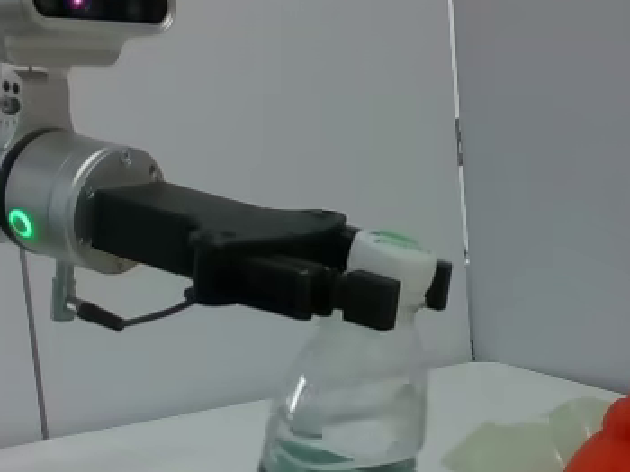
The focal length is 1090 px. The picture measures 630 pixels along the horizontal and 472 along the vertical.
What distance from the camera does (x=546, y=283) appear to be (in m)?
0.942

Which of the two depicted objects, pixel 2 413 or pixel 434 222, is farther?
pixel 434 222

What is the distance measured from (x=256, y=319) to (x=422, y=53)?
11.27 inches

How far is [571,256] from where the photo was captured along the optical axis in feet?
2.986

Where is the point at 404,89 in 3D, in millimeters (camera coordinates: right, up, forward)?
(81, 133, 997)

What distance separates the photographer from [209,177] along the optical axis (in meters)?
0.926

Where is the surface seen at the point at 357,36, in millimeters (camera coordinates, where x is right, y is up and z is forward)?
(37, 175, 973)

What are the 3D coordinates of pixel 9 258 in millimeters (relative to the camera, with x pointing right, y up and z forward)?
(-239, -18, 861)

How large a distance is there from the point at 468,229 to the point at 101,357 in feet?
1.198

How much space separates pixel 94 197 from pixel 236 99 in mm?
499

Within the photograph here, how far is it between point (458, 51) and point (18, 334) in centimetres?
46.6

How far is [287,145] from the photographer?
3.130 ft

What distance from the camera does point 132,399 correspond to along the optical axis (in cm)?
91.0

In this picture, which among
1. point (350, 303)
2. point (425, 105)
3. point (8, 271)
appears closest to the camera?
point (350, 303)

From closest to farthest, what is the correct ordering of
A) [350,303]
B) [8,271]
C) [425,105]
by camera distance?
[350,303] → [8,271] → [425,105]

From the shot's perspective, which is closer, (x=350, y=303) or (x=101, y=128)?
(x=350, y=303)

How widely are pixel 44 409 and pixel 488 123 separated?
45.9 centimetres

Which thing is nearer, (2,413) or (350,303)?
(350,303)

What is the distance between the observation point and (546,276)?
0.943 metres

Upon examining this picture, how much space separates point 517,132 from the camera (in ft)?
3.129

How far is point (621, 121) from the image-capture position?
84.6 centimetres

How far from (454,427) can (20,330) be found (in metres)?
0.350

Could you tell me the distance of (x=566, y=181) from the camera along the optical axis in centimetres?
90.7
